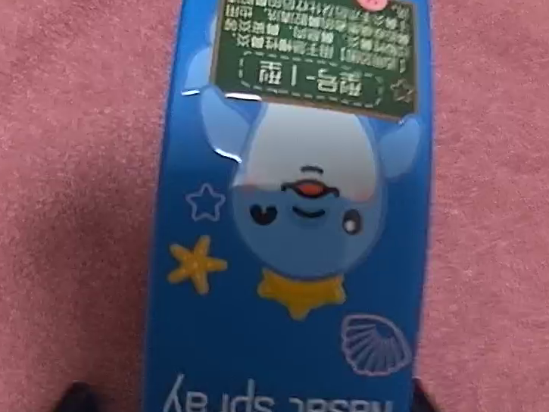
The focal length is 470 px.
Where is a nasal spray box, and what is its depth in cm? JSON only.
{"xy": [294, 177], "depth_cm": 7.3}
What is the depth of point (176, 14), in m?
0.096
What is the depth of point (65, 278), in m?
0.099
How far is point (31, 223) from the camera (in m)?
0.098
